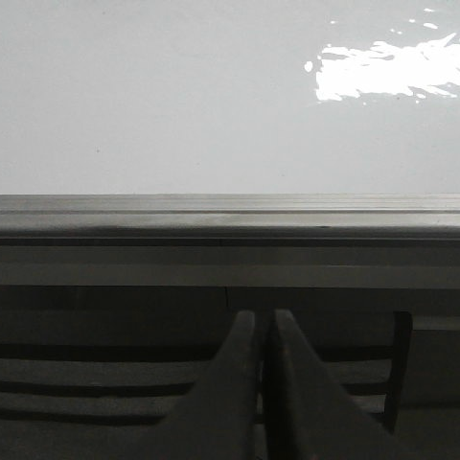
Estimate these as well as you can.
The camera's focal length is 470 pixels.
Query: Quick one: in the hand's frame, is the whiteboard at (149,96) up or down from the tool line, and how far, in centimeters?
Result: 4.0 up
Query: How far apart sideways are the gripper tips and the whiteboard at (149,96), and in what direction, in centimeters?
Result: 5.9 to the left
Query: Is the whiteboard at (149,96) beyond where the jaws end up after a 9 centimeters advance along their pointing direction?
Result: yep
